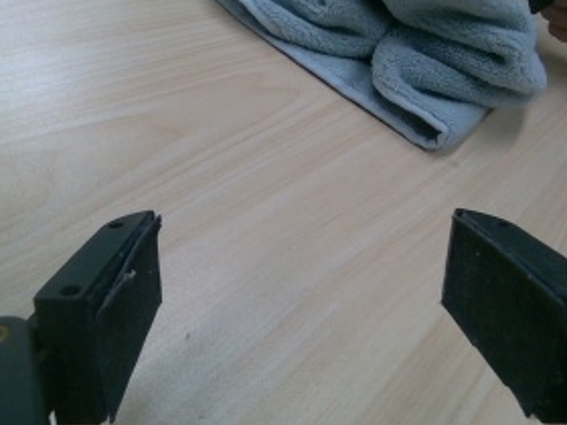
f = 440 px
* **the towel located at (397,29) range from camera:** 29 cm.
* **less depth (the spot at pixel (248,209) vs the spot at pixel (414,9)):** The spot at pixel (248,209).
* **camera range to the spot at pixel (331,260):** 19 cm.
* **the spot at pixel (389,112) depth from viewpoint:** 26 cm.
